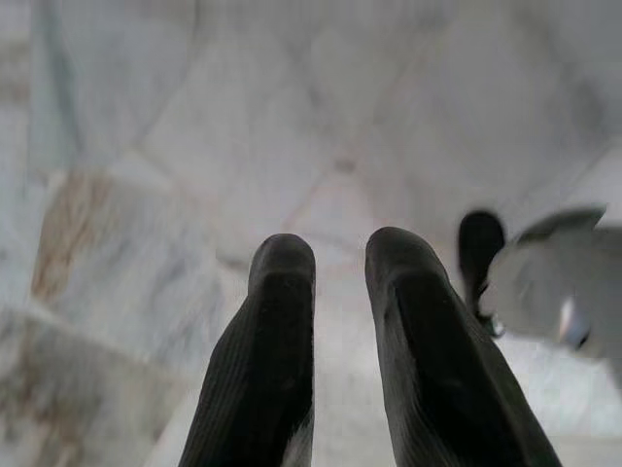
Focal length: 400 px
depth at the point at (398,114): 63.4 cm
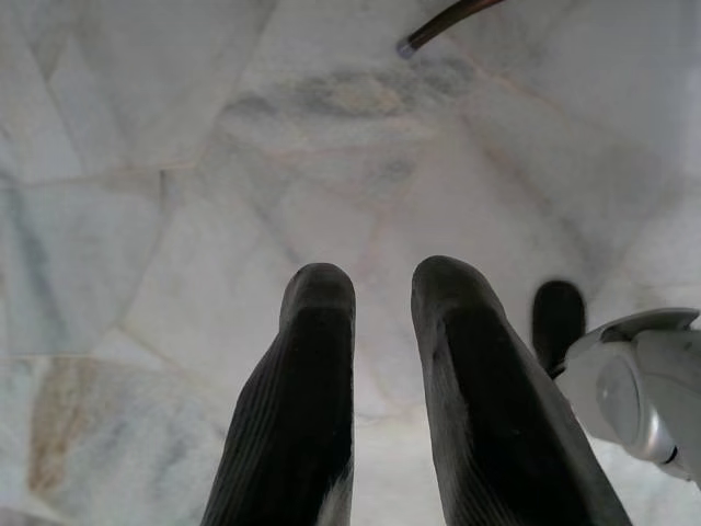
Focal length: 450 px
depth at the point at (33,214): 85.0 cm
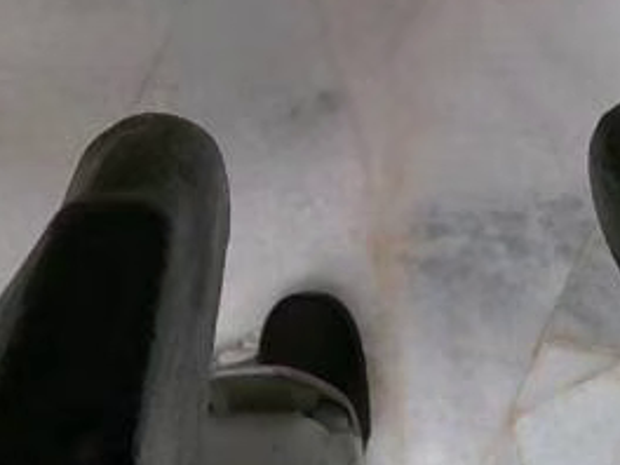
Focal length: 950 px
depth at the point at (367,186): 64.1 cm
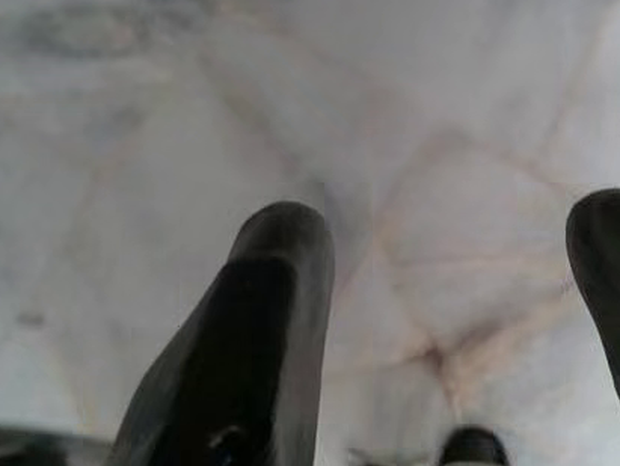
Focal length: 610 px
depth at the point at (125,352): 71.0 cm
